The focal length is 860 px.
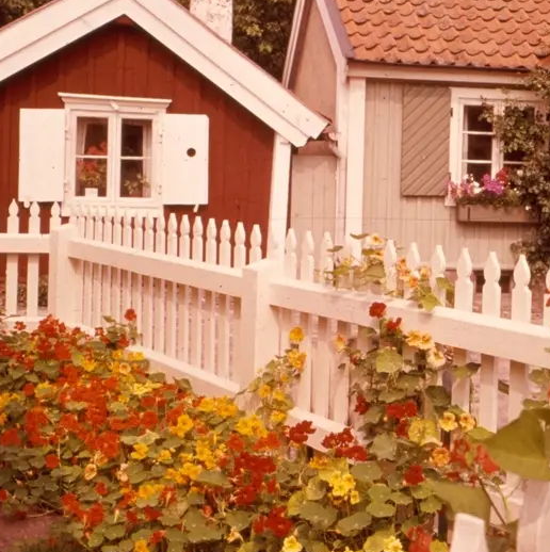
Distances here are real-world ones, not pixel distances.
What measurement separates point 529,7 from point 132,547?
7.45 meters

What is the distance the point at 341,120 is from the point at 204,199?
2483 millimetres

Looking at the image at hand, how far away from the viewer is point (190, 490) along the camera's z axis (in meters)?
3.08

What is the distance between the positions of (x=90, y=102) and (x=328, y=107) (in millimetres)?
3775

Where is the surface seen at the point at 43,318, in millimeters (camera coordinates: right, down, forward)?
(-1567, 265, 6036)

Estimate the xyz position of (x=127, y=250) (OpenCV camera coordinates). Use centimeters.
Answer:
(-88, -16, 526)

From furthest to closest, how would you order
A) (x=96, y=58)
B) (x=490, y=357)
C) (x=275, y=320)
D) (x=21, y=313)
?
(x=96, y=58) → (x=21, y=313) → (x=275, y=320) → (x=490, y=357)

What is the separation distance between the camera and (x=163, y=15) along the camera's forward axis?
7485 mm

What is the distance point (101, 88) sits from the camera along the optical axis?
24.6ft

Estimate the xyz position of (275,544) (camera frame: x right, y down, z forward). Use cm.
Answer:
(1, 84, 289)

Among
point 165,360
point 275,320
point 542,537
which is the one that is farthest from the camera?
point 165,360

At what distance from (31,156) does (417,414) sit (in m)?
5.19

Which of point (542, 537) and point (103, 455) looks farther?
point (103, 455)

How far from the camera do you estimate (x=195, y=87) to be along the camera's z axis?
25.8ft

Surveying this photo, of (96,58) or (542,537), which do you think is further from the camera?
(96,58)

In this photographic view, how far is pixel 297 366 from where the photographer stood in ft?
12.1

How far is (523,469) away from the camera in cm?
134

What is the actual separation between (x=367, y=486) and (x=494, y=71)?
7.43 meters

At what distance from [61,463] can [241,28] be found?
962 cm

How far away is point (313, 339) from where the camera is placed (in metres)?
3.71

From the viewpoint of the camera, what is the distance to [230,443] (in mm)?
3103

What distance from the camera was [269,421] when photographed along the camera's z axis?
3655 millimetres

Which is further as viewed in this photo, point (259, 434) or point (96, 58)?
point (96, 58)
